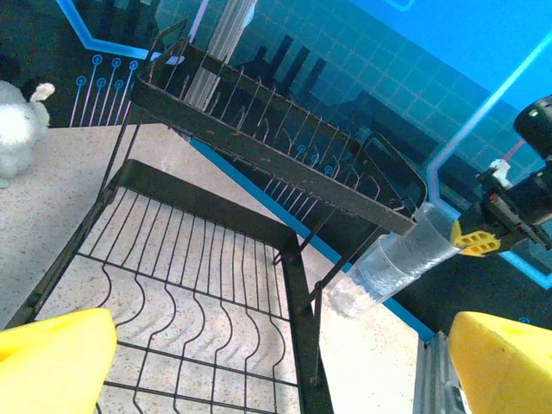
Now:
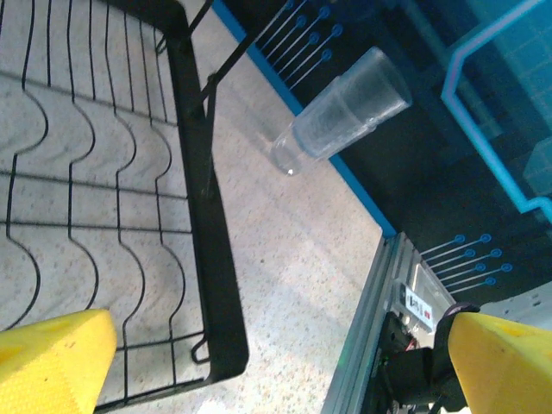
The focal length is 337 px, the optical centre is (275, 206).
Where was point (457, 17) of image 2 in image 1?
[418, 143]
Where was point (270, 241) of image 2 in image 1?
hidden
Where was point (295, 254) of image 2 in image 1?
[336, 373]
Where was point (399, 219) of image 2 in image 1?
[433, 318]
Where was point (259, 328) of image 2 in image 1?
out of view
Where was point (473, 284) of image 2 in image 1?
hidden
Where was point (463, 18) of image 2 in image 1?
[423, 142]
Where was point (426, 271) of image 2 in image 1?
hidden
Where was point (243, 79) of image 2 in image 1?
hidden
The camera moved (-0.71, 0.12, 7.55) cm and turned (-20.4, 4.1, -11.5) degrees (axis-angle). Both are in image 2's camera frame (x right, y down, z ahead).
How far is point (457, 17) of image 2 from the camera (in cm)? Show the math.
Match in image 1: (418, 143)
Lens distortion: small
Without the rotation = (418, 143) rotated by (20.4, -4.1, 11.5) degrees = (429, 42)
Parallax in x = 429 - 457 = -28 px
Pixels from centre = 429 - 275 = 154 px
Depth = (focal length * move right - pixels from centre * move ahead) / parallax = (337 * (-0.71) - 154 * 7.55) / (-28) = (-239.27 - 1162.7) / (-28) = -1401.97 / (-28) = 50.1 cm
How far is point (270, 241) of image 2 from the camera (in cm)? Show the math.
Match in image 1: hidden, so can't triangulate
Depth: about 41.4 cm
